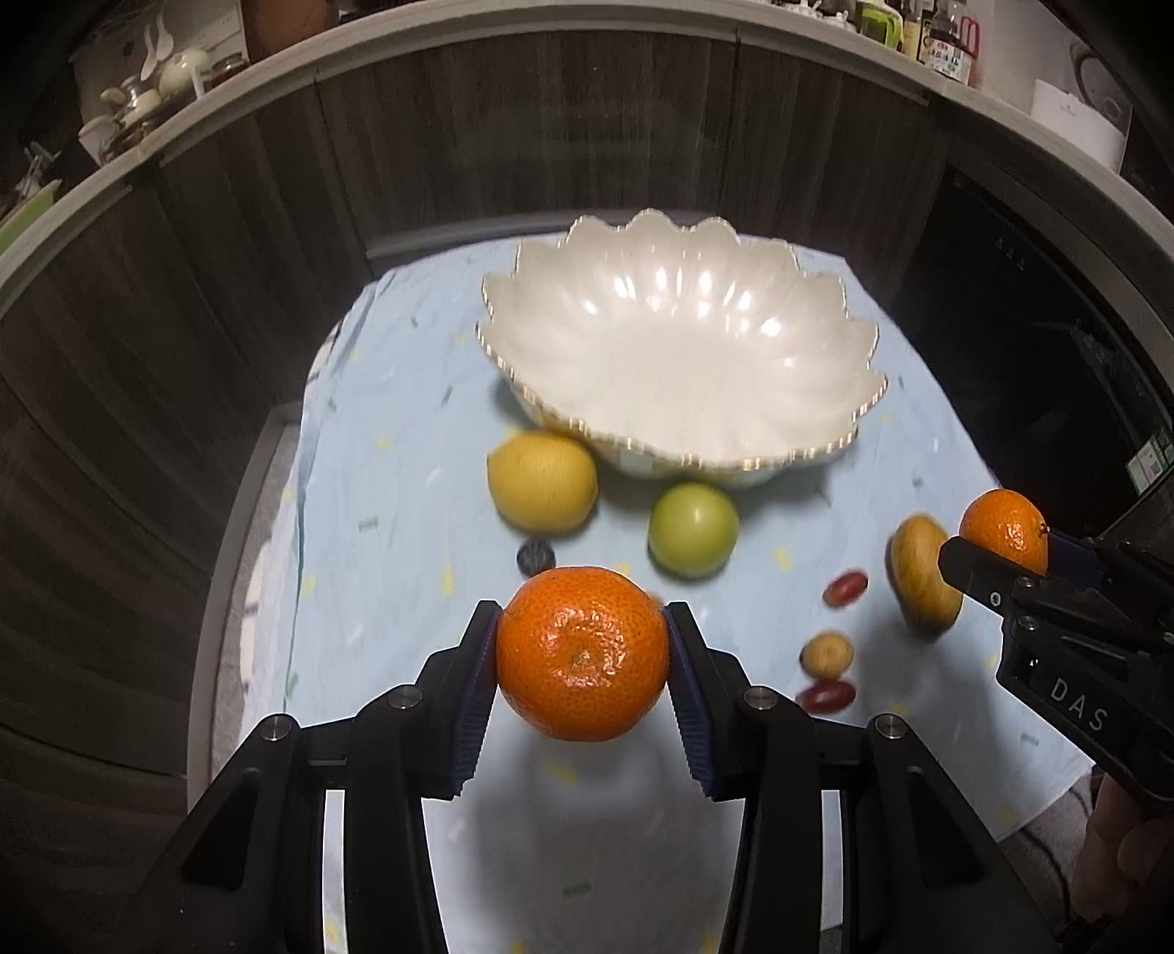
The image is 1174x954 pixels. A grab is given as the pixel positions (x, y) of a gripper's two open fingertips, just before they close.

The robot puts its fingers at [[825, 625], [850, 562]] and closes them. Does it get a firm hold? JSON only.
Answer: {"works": false, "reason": "slips"}

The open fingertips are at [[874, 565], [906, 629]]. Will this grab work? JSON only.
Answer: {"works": false, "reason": "misses"}

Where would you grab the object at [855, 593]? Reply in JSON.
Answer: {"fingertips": [[831, 563], [859, 617]]}

